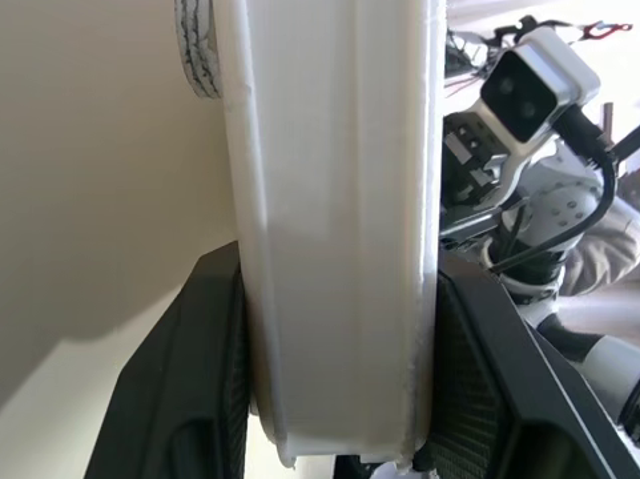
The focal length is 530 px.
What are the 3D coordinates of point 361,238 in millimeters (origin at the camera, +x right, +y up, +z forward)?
(5, 0, 68)

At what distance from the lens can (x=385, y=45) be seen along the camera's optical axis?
65mm

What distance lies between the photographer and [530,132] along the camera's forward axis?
276 mm

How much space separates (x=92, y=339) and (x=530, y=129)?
245mm

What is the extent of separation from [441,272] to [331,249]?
0.02 meters

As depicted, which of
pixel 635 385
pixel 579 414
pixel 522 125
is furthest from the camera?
pixel 635 385

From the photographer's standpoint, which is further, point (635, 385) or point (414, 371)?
point (635, 385)

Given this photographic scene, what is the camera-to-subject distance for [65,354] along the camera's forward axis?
0.312 feet

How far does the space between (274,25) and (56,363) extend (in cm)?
7.2

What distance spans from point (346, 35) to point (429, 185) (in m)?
0.02

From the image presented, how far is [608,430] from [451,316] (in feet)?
0.07

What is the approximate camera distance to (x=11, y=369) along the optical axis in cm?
8.6

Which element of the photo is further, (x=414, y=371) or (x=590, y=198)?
(x=590, y=198)

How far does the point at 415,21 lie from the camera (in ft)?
0.21

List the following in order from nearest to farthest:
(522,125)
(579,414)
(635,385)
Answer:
(579,414) → (522,125) → (635,385)

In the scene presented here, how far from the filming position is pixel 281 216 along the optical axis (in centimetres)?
6.8

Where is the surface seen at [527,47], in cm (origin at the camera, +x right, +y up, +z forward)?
(10.4, 9.7, 26.4)

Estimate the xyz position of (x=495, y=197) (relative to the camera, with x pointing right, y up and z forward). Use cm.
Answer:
(9.3, 2.3, 28.4)

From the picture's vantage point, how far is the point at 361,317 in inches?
2.82

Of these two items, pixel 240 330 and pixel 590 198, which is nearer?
pixel 240 330

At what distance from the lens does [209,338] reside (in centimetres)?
6.3

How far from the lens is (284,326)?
7.2 cm

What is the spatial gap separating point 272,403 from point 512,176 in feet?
0.79
